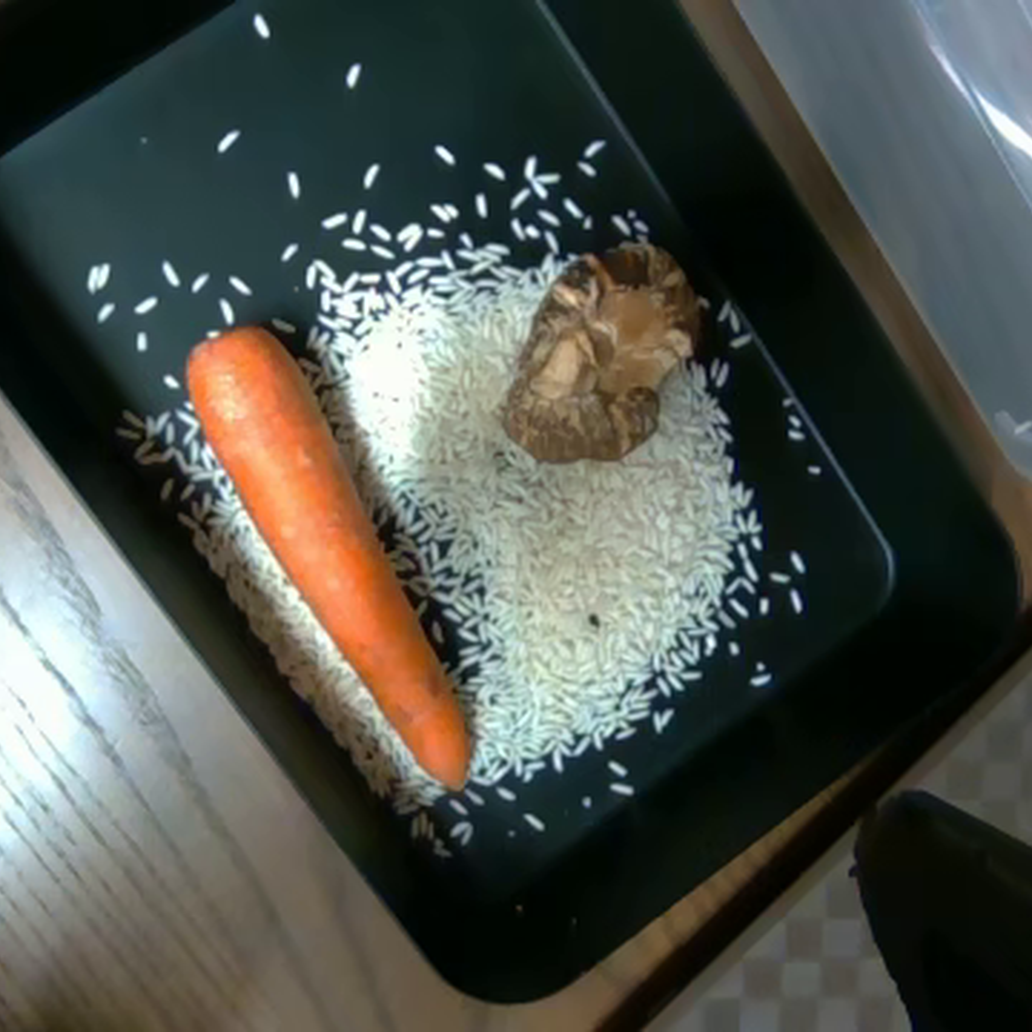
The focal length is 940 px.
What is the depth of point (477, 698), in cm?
26.7
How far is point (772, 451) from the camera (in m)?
0.275
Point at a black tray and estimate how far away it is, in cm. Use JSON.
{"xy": [38, 167], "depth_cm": 24.6}
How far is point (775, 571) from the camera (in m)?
0.277
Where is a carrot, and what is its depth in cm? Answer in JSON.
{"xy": [250, 391], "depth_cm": 22.6}
